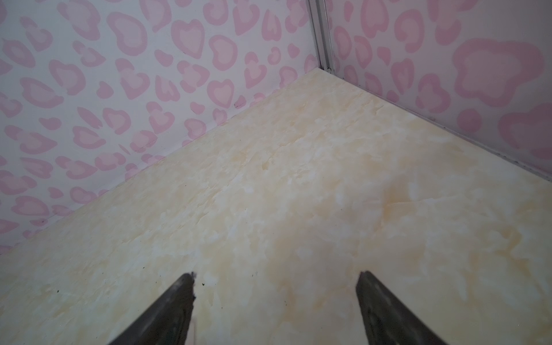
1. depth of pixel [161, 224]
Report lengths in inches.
14 inches from the camera.
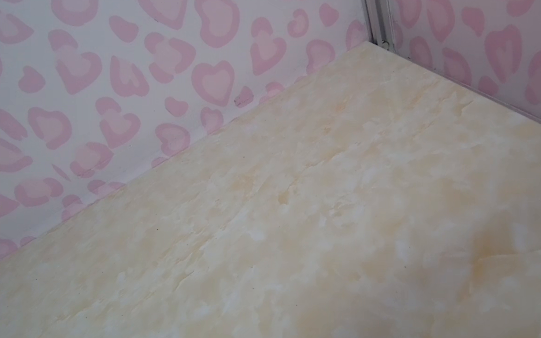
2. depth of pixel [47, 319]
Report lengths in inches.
15 inches from the camera.
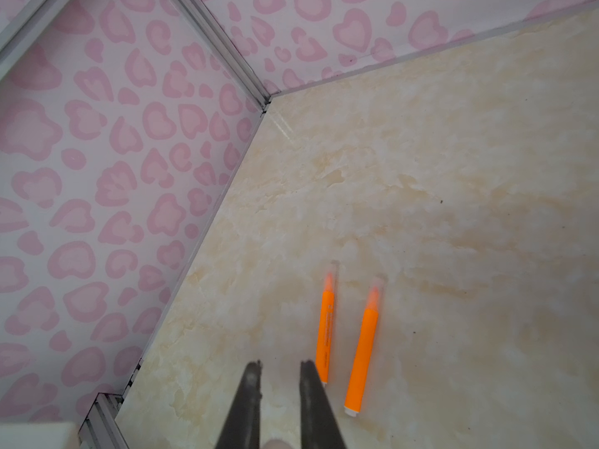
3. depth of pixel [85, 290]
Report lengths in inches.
20 inches from the camera.
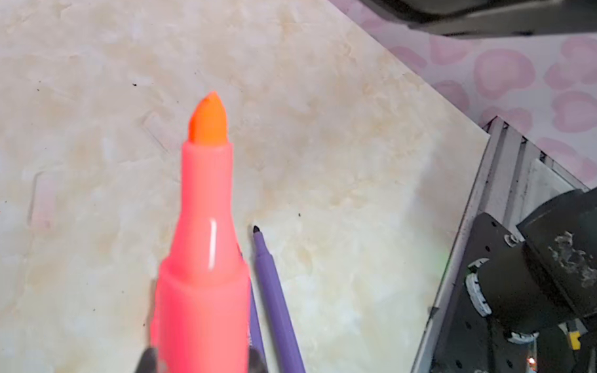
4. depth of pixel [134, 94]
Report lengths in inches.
15 inches from the camera.
